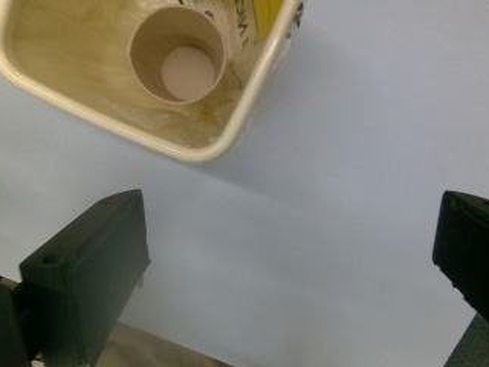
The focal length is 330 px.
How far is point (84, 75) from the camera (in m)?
0.276
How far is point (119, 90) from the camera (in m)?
0.317
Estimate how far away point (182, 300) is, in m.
0.387
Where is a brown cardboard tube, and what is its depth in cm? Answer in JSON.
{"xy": [176, 54], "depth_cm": 32.3}
